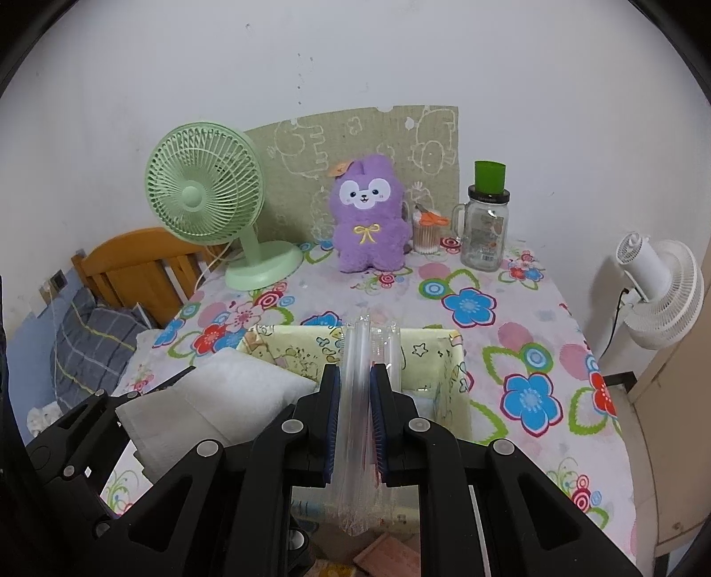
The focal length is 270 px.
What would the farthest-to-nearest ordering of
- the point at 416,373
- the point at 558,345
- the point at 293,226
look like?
the point at 293,226 > the point at 558,345 > the point at 416,373

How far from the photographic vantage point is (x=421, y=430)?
76mm

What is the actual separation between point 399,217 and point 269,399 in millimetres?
414

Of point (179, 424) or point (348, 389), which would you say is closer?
point (179, 424)

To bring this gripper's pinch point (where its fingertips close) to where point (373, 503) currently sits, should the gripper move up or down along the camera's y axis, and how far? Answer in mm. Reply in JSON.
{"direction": "down", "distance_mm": 55}

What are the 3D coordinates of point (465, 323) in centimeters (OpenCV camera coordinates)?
(15.4, 2.6, 35.3)

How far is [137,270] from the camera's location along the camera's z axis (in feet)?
2.36

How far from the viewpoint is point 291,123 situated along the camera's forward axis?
17.83 inches

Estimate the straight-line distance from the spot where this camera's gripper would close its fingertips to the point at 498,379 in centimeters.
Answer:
22.7

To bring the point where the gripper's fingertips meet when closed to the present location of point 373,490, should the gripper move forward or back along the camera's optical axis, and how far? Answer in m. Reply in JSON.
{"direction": "back", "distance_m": 0.028}

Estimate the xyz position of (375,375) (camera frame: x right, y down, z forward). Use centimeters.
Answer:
(0.9, 2.9, 11.0)

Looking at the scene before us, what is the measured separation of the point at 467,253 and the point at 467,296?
9.3 centimetres

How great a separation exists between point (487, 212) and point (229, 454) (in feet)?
1.46

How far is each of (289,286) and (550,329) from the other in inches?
17.10

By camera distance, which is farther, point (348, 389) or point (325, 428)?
point (348, 389)

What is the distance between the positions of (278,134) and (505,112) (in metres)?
0.46

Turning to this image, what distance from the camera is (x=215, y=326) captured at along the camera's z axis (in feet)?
1.39

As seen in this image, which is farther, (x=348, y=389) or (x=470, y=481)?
(x=348, y=389)

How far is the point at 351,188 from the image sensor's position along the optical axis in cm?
45.4

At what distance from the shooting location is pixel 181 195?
1.070 ft

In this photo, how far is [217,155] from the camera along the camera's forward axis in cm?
30.7

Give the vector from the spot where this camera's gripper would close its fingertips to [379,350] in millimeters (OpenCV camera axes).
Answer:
(12, -12, 13)

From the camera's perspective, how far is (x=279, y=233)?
2.035 ft

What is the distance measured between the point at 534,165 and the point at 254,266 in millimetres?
618

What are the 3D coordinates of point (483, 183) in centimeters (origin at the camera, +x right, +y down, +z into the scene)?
(20.3, -18.7, 36.2)

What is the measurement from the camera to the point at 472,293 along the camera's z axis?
0.40 metres

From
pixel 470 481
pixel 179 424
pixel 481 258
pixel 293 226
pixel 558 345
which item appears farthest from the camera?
pixel 293 226
